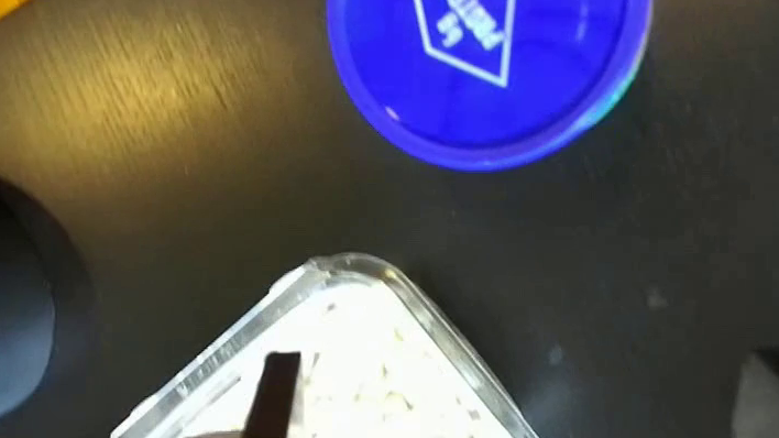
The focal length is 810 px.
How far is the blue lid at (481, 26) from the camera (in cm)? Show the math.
Real size ≈ 10.9 cm
Opposite edges: (329, 26), (648, 26)
Size in pixels = 648 − 329 = 319 px
Depth = focal length × real size ÷ size in pixels = 810 × 10.9 ÷ 319 = 27.7 cm
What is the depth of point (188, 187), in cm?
40.9
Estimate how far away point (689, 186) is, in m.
0.33
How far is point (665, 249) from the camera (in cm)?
34.0
